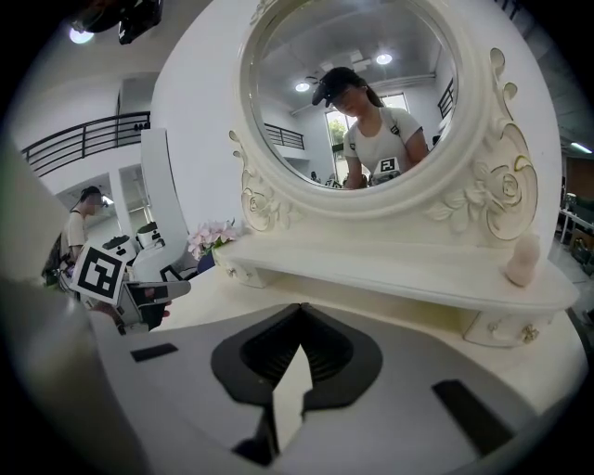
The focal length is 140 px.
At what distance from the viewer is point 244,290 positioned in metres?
0.33

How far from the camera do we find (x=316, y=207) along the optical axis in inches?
10.50

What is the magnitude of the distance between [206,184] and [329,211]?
647 mm

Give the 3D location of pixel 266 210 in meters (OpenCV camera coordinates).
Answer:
(-0.088, -0.071, 0.359)

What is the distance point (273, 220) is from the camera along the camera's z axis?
36.8 cm

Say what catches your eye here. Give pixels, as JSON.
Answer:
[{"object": "small pale ornament", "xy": [522, 260]}]

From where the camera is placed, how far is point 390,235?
222 millimetres

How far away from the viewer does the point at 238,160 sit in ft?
1.17

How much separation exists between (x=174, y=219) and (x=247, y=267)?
132.2 cm

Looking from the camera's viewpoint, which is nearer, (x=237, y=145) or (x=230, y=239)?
(x=237, y=145)

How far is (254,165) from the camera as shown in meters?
0.32

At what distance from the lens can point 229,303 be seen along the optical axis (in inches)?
11.41

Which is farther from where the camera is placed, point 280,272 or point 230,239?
point 230,239

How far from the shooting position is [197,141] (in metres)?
0.52

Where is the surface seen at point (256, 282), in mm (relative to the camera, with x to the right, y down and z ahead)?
(-103, 107, 316)

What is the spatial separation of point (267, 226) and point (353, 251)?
246mm

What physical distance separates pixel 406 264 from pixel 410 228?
7.3 centimetres

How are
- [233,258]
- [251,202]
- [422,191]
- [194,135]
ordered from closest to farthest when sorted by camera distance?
1. [422,191]
2. [233,258]
3. [251,202]
4. [194,135]
